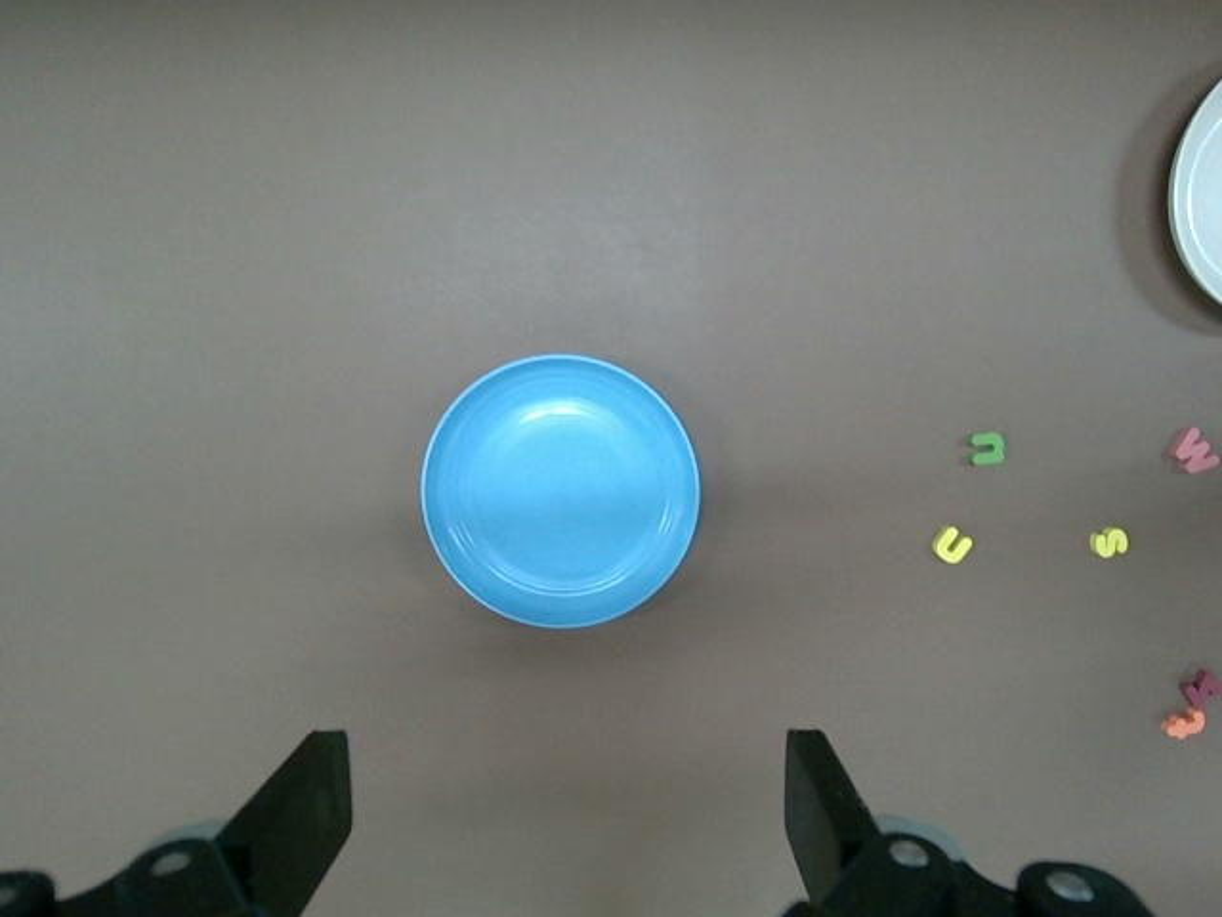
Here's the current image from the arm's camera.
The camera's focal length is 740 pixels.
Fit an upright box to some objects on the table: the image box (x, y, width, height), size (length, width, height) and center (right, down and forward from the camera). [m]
1. blue plate: [422, 355, 277, 274]; [0.192, 0.192, 0.020]; [-0.036, 0.024, 0.540] m

